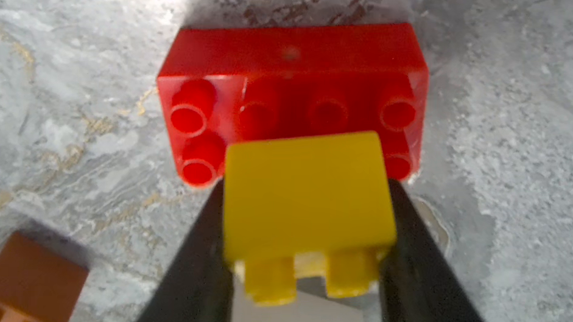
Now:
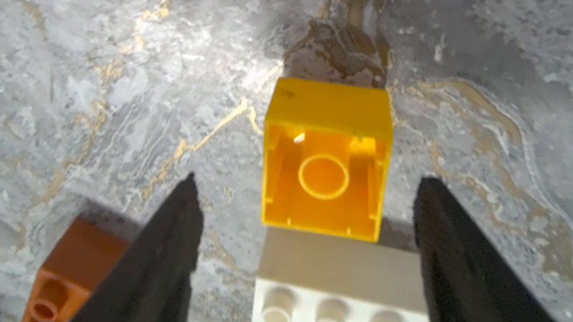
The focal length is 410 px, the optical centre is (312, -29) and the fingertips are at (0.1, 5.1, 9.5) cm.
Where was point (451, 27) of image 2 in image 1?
[430, 165]
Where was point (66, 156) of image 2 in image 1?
[20, 182]
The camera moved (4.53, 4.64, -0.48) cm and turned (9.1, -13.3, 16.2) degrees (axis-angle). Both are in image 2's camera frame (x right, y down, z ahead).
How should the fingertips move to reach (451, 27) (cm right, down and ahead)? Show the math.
In image 1: (430, 165)
Lens distortion: small
Corrected for the turn = (430, 165) rotated by (-9.1, 13.3, -16.2) degrees = (634, 216)
Disparity in y = 216 - 27 = 189 px
Pixels from centre = 216 - (-29) = 245 px
Depth = (focal length * move down - pixels from centre * move ahead) / disparity = (410 * 4.64 - 245 * (-0.48)) / 189 = (1902.4 - (-117.6)) / 189 = 2020 / 189 = 10.7 cm
Right of the camera = (x - centre x) * depth / focal length = (451 - 312) * 10.7 / 410 = 3.6 cm
Down from the camera = (y - centre y) * depth / focal length = (27 - (-29)) * 10.7 / 410 = 1.5 cm
From the fingertips = (right, down, depth) - fingertips = (3.6, 1.5, 10.7) - (0.1, 5.1, 9.5) = (3.5, -3.6, 1.2) cm
If I closed now, would that point be between the fingertips? no
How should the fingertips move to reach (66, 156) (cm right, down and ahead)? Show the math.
In image 1: (20, 182)
Lens distortion: small
Corrected for the turn = (20, 182) rotated by (-9.1, 13.3, -16.2) degrees = (196, 304)
Disparity in y = 304 - 156 = 148 px
Pixels from centre = 304 - (-29) = 333 px
Depth = (focal length * move down - pixels from centre * move ahead) / disparity = (410 * 4.64 - 333 * (-0.48)) / 148 = (1902.4 - (-159.84)) / 148 = 2062.24 / 148 = 13.9 cm
Right of the camera ~ -8.4 cm
Down from the camera ~ 5.9 cm
From the fingertips = (right, down, depth) - fingertips = (-8.4, 5.9, 13.9) - (0.1, 5.1, 9.5) = (-8.5, 0.8, 4.4) cm
If I closed now, would that point be between the fingertips? no
